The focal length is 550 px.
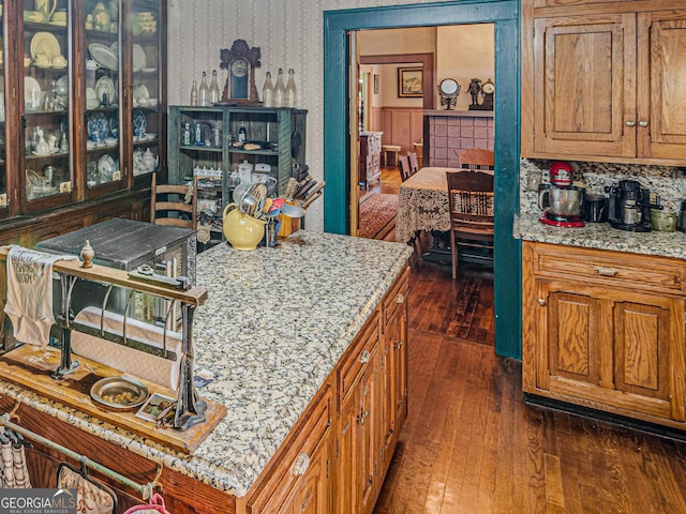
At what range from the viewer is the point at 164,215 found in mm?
4570

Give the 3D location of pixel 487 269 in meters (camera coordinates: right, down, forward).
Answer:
(1.42, 0.12, 5.45)

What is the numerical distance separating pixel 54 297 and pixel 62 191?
2.65 meters

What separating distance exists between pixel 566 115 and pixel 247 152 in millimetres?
2187

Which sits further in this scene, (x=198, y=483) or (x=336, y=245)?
(x=336, y=245)

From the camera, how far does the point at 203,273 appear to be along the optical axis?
204 cm

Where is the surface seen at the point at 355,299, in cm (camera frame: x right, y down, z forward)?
(4, 14, 179)

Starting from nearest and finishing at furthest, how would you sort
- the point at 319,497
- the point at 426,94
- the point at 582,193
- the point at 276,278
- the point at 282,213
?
the point at 319,497 < the point at 276,278 < the point at 282,213 < the point at 582,193 < the point at 426,94

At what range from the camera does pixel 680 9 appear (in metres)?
2.47

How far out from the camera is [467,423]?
2.70m

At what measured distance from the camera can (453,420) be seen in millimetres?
2721

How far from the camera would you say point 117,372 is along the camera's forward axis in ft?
3.92

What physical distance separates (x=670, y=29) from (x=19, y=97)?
11.3 ft

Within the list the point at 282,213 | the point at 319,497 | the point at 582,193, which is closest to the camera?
the point at 319,497

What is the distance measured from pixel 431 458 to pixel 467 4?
98.3 inches

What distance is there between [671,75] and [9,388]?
2.83 metres

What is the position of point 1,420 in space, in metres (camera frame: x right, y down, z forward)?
(-0.76, 0.36, 1.23)

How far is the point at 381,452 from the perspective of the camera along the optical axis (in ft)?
6.71

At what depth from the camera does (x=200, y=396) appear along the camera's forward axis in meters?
1.16

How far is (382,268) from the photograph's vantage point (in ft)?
7.02

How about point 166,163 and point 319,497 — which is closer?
point 319,497

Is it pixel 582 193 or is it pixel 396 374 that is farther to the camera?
pixel 582 193

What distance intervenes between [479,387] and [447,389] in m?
0.19
